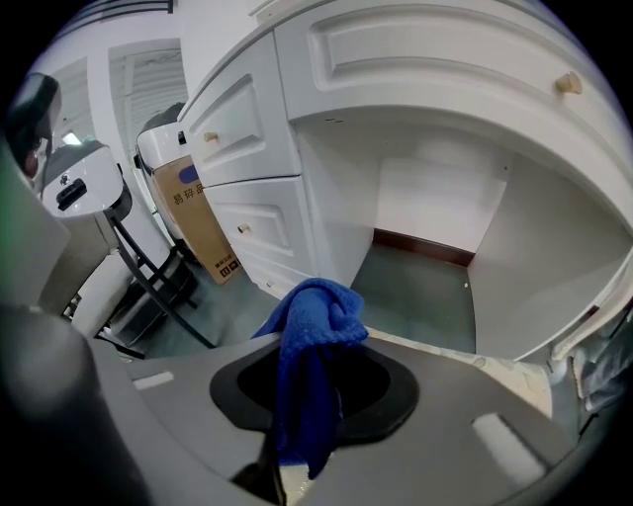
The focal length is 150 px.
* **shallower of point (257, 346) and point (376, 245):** point (257, 346)
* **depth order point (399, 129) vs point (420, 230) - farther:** point (420, 230)
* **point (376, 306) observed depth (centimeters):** 59.8
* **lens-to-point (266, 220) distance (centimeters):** 30.8
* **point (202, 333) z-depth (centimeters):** 55.3
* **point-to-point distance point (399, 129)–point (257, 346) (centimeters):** 79.6
